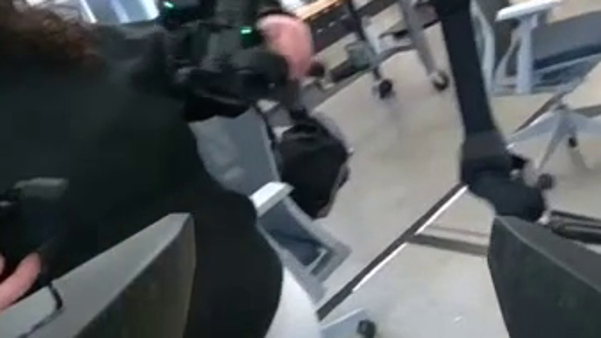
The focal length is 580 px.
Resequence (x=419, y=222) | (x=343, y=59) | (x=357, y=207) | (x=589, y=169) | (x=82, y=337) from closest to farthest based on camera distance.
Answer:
1. (x=82, y=337)
2. (x=589, y=169)
3. (x=419, y=222)
4. (x=357, y=207)
5. (x=343, y=59)

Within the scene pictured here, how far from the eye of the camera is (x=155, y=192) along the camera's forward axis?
1.860ft

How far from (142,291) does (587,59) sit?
8.364ft

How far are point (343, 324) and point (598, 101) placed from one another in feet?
6.06

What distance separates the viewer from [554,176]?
2.54m

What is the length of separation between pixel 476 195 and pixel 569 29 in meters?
2.08

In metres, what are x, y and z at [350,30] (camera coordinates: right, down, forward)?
(0.348, -0.974, 4.018)

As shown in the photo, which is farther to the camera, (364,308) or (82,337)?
(364,308)

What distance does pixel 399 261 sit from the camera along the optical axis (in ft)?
8.12

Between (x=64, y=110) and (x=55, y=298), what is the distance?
20.69 inches

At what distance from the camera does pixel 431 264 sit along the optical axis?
2346mm

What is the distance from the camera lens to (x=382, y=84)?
186.05 inches

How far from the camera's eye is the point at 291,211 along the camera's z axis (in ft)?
5.34

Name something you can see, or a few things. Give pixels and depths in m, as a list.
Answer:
- seated person (119, 253): 0.085 m

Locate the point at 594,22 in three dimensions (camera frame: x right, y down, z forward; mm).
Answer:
(1261, -631, 2445)

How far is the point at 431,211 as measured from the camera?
2.73 metres

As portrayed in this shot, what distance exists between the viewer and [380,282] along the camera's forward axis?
2.38m

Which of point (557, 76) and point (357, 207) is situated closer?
point (557, 76)
